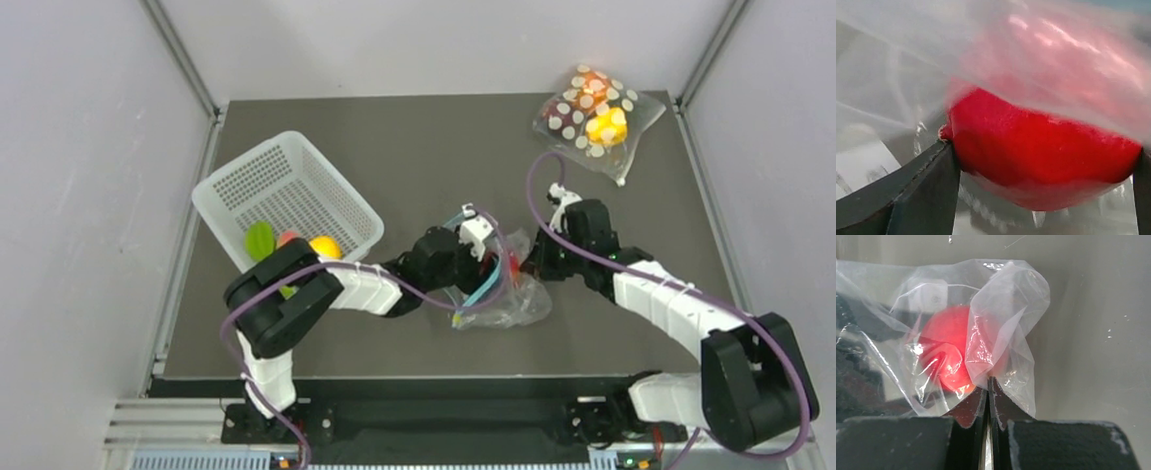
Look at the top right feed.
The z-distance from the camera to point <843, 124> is 17.7 cm.
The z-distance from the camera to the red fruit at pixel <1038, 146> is 11.5 cm.
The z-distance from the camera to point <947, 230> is 12.9 cm.
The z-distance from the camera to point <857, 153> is 17.5 cm.
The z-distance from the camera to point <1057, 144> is 11.5 cm.
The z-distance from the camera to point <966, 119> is 12.3 cm.
